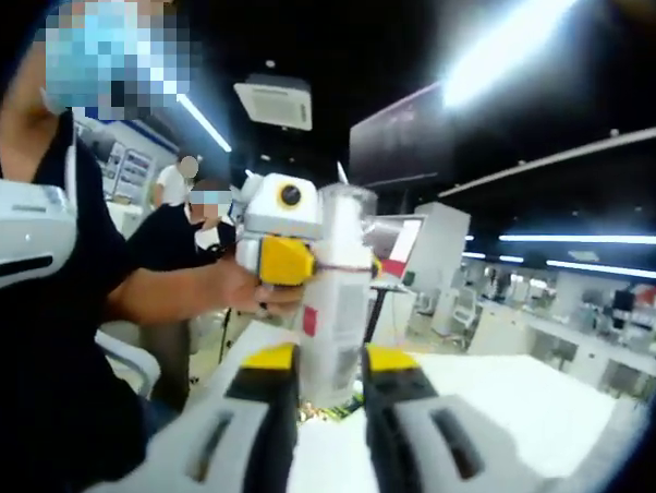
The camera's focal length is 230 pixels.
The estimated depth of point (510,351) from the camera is 1.73 m.
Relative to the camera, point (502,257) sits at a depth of 4.52 m.
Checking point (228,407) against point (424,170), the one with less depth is point (228,407).
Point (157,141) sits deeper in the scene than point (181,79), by 1.76 m.
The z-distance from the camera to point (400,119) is 0.73 m.
